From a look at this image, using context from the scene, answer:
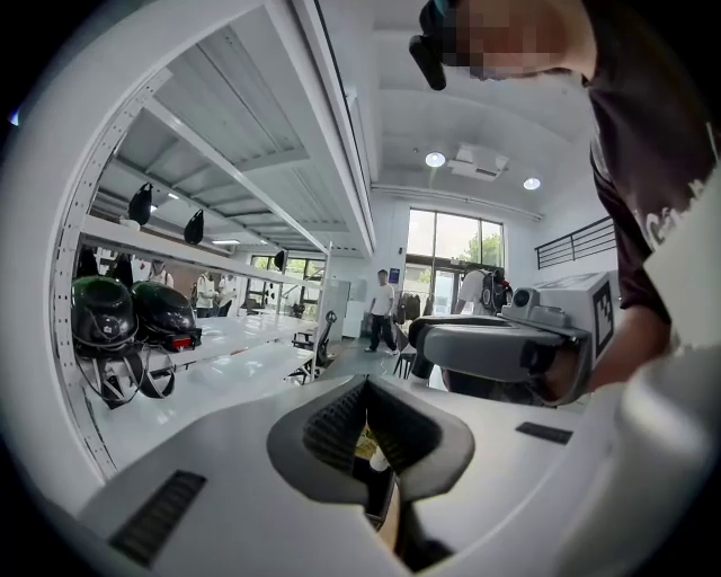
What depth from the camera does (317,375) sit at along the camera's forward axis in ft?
7.210

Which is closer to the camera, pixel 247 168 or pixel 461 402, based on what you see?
pixel 461 402

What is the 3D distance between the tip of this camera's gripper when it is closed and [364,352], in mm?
3636

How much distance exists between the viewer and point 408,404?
7.1cm

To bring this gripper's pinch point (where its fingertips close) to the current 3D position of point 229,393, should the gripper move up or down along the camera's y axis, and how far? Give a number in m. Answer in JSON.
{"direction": "down", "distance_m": 0.628}

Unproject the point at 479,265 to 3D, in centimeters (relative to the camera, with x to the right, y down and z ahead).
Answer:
(384.2, -78.0, 492.4)

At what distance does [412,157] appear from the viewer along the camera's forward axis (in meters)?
4.303

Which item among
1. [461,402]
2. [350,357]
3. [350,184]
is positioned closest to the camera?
[461,402]

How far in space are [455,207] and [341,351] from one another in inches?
217.14

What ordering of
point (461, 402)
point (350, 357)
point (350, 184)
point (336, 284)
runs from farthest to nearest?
point (336, 284) → point (350, 357) → point (350, 184) → point (461, 402)

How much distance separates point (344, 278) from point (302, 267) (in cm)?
161.2

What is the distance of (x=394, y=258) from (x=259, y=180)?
3.985 metres

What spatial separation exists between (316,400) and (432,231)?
19.495ft

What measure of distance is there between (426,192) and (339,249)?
3269mm

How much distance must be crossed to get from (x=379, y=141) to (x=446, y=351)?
218.63 inches

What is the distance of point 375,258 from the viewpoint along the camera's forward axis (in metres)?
5.132

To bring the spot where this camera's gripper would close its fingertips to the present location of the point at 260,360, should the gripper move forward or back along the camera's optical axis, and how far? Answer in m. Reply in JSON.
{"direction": "forward", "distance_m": 1.364}

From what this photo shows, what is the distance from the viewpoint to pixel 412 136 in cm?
360.1

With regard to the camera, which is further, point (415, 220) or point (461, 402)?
point (415, 220)

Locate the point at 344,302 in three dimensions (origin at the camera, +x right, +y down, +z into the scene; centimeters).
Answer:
(-52.3, 39.1, 487.2)

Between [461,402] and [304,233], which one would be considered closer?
[461,402]

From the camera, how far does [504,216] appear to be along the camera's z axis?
467.2cm

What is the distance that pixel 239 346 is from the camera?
0.800 m

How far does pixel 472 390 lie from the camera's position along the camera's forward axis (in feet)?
0.371

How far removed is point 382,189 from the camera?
196.61 inches

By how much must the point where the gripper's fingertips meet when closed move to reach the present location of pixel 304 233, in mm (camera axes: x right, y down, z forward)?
(-506, -533, 1282)

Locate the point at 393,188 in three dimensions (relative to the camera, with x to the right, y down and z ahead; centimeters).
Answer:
(98.2, -314.1, 482.2)
